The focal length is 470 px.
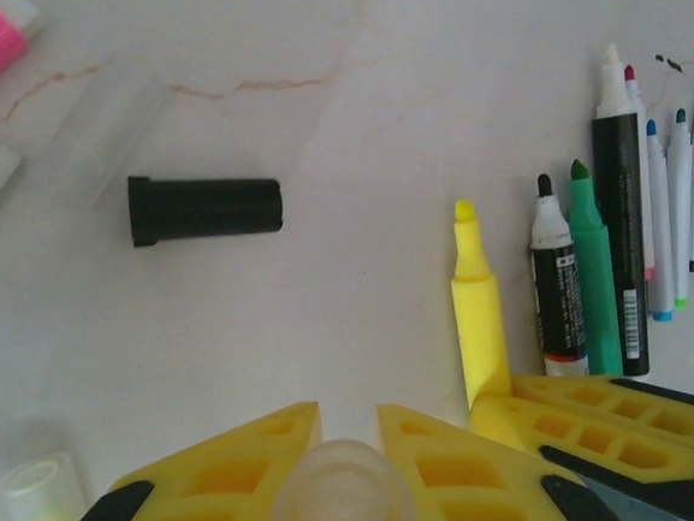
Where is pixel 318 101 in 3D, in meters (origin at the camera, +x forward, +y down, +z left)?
(0.139, -0.047, 0.009)

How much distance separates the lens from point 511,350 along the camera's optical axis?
0.603 feet

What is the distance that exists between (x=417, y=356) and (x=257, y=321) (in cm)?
5.9

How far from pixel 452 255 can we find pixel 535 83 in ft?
0.236

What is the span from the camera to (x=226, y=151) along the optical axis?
0.129 metres

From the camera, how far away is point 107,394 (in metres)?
0.124

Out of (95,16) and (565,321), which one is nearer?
(95,16)

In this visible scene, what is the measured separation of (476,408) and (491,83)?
0.113 metres

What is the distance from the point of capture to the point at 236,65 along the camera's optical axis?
0.419 ft

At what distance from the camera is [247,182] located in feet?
0.407

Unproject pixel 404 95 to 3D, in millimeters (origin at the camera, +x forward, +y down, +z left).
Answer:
(151, -53, -19)

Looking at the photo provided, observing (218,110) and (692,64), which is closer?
(218,110)

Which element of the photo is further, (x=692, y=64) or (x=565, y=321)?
(x=692, y=64)

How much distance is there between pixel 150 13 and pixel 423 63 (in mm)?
83

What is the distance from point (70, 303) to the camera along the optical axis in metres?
0.117

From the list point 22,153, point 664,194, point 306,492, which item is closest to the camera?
point 306,492

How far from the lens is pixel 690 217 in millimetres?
216

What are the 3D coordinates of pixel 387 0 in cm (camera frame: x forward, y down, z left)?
(14.4, -8.1, -1.3)

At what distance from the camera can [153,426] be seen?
12.9 centimetres

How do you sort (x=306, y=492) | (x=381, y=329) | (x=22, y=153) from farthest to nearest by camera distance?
(x=381, y=329), (x=22, y=153), (x=306, y=492)

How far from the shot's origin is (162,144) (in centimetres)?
12.2

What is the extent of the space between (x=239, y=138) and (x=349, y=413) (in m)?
0.093

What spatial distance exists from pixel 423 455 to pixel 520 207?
12.9cm
